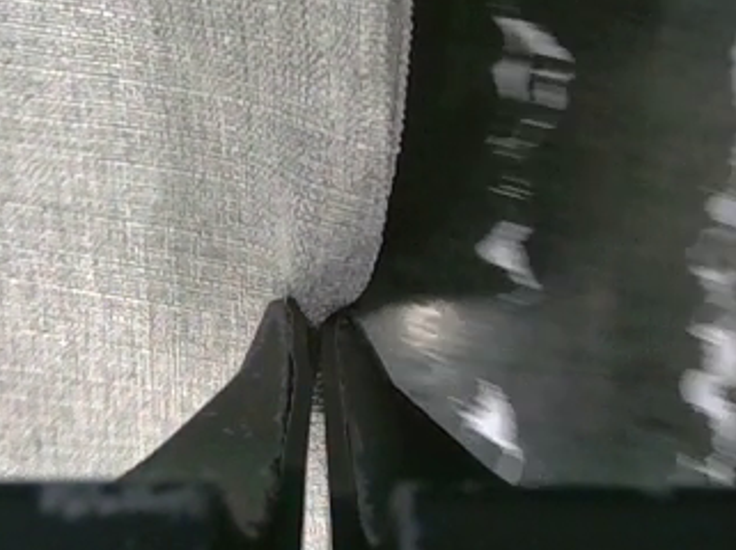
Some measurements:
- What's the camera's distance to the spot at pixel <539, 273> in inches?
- 6.0 in
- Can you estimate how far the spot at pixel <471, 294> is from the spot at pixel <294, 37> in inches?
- 2.1 in
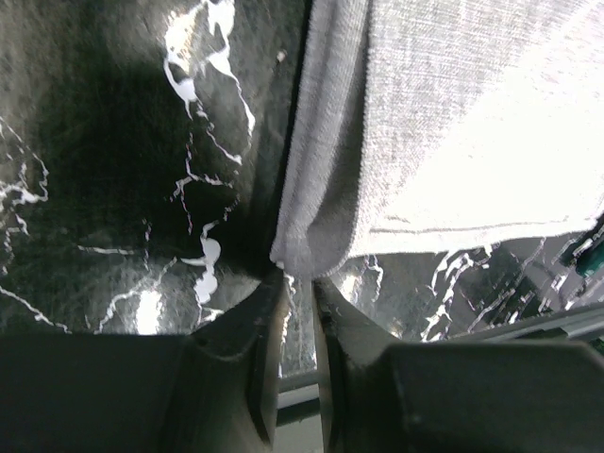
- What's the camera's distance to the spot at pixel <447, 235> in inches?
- 7.2 in
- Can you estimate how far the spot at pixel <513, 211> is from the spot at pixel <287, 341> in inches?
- 5.7 in
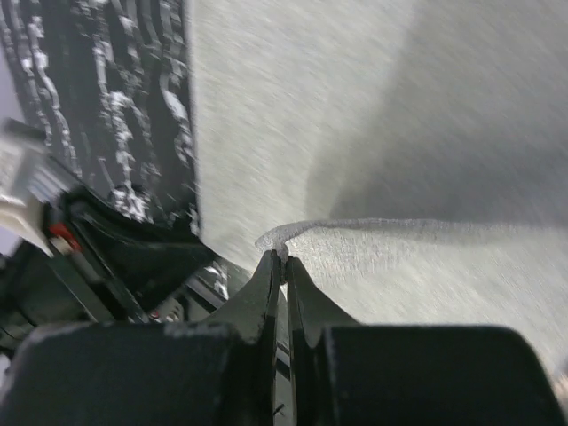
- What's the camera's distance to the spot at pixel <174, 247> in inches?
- 10.6 in
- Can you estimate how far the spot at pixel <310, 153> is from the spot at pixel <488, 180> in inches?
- 3.7 in
